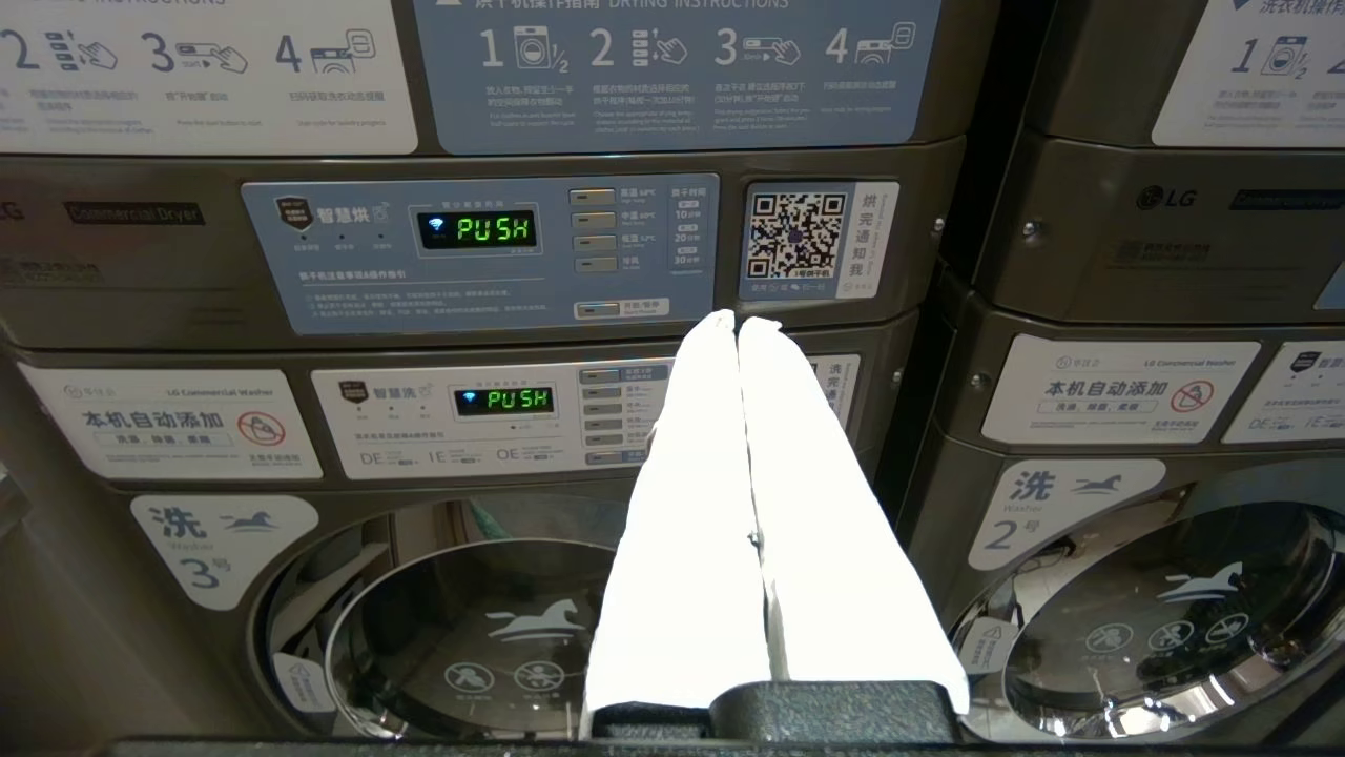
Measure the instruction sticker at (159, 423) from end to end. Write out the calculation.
Real size ≈ 19.6 cm
Edge pixels: (54, 421), (303, 427)
Size in the image = √((303 - 54)² + (427 - 421)²) = 249 px
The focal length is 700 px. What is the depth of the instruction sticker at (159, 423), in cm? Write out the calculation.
Distance from the camera = focal length × real size / size in the image = 700 × 19.6 / 249 = 55.1 cm
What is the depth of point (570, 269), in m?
0.446
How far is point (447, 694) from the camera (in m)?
0.756
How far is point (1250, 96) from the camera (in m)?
0.417
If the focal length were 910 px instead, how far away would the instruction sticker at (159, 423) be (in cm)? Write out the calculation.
Distance from the camera = focal length × real size / size in the image = 910 × 19.6 / 249 = 71.6 cm
